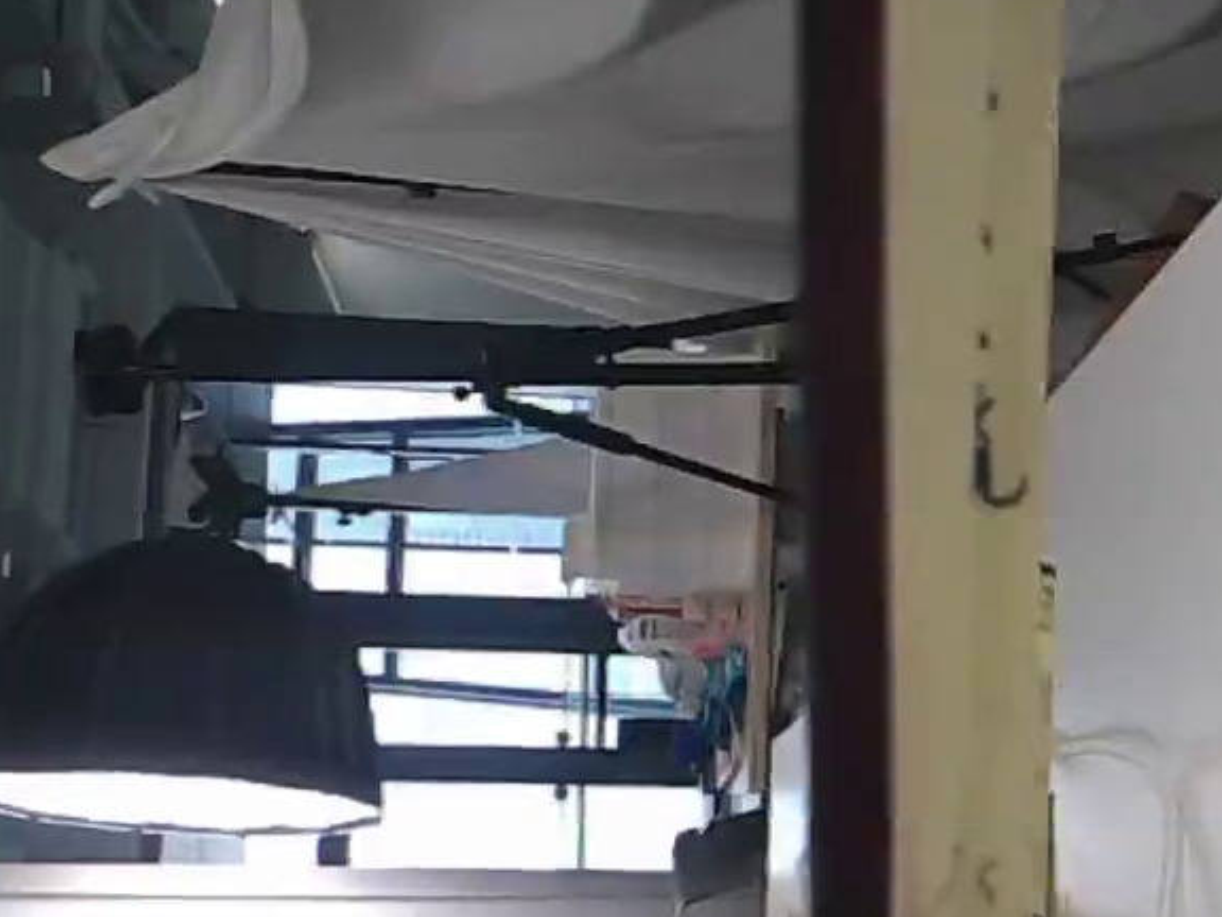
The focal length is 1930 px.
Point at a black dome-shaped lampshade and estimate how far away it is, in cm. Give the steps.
Pixel: (162, 714)
Edges: (160, 828), (172, 535)
Size in the image = √((172 − 160)² + (828 − 535)²) = 293 px
Actual size ≈ 53.0 cm
Depth = focal length × actual size / size in the image = 1930 × 53.0 / 293 = 349.1 cm
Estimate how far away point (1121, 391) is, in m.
0.883
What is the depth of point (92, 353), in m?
2.266
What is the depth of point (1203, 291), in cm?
76.9
